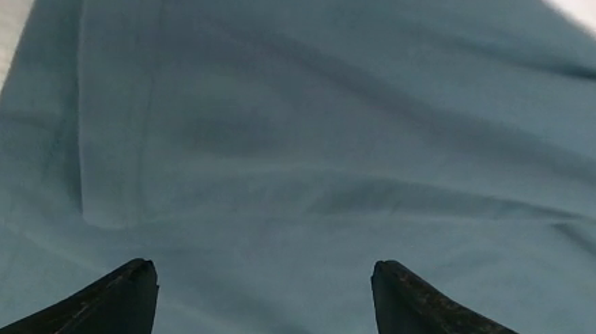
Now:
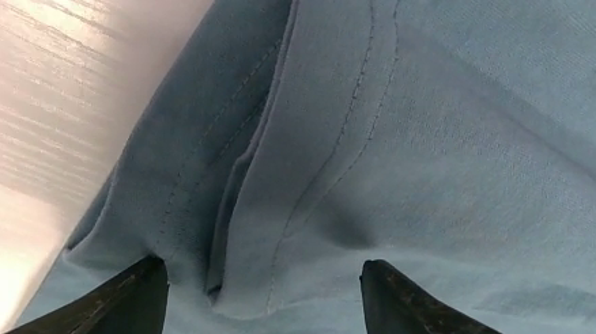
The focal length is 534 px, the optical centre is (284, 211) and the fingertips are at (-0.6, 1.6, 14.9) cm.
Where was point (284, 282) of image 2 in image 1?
[140, 199]
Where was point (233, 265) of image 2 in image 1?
[88, 179]
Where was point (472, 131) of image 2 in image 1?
[242, 58]
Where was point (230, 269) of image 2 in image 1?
[86, 183]
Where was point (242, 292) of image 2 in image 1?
[102, 202]
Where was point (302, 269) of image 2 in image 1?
[154, 187]
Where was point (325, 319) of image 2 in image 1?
[195, 238]
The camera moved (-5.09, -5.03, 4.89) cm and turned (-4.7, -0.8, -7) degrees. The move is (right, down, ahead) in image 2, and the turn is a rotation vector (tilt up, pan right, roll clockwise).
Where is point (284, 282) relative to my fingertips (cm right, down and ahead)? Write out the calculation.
Match in image 1: (140, 199)
Lens distortion: small
Corrected for the turn = (140, 199) rotated by (4.7, 0.8, 7) degrees = (152, 138)
Disparity in y = 138 − 282 = -144 px
Pixels from centre = 138 − 211 = -73 px
Depth = (focal length × move down − pixels from centre × move ahead) / disparity = (534 × (-5.03) − (-73) × 4.89) / (-144) = (-2686.02 − (-356.97)) / (-144) = -2329.05 / (-144) = 16.2 cm
Right of the camera = (x − centre x) × depth / focal length = (284 − 284) × 16.2 / 534 = 0.0 cm
Down from the camera = (y − centre y) × depth / focal length = (282 − 211) × 16.2 / 534 = 2.2 cm
Offset = (right, down, depth) − fingertips = (0.0, 2.2, 16.2) − (-0.6, 1.6, 14.9) = (0.6, 0.6, 1.3) cm
Is that point where the fingertips would close? maybe
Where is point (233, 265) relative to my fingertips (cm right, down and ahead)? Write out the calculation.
Match in image 1: (88, 179)
Lens distortion: small
Corrected for the turn = (88, 179) rotated by (4.7, 0.8, 7) degrees = (103, 112)
Disparity in y = 112 − 265 = -153 px
Pixels from centre = 112 − 211 = -99 px
Depth = (focal length × move down − pixels from centre × move ahead) / disparity = (534 × (-5.03) − (-99) × 4.89) / (-153) = (-2686.02 − (-484.11)) / (-153) = -2201.91 / (-153) = 14.4 cm
Right of the camera = (x − centre x) × depth / focal length = (233 − 284) × 14.4 / 534 = -1.4 cm
Down from the camera = (y − centre y) × depth / focal length = (265 − 211) × 14.4 / 534 = 1.5 cm
Offset = (right, down, depth) − fingertips = (-1.4, 1.5, 14.4) − (-0.6, 1.6, 14.9) = (-0.8, -0.1, -0.5) cm
Is that point where the fingertips would close? yes
